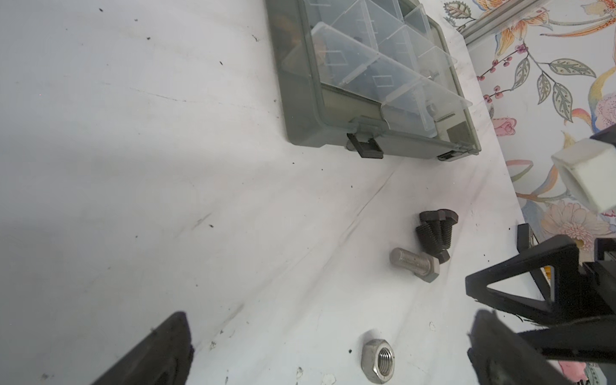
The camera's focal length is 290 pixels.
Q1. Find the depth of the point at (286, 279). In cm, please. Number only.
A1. 19.8

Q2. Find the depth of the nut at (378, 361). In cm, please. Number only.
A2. 21.7

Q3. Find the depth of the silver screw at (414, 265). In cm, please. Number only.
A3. 26.7

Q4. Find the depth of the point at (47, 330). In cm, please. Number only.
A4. 12.8

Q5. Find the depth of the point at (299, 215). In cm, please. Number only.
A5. 21.7

